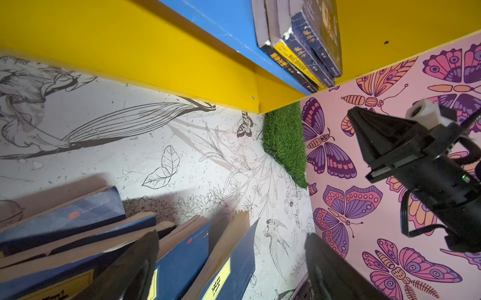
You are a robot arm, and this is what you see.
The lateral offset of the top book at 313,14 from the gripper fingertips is 4.1in to the right.
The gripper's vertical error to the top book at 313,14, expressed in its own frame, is 5.2in up.
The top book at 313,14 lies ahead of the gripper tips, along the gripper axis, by 7.4in.
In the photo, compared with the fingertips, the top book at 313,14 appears higher.
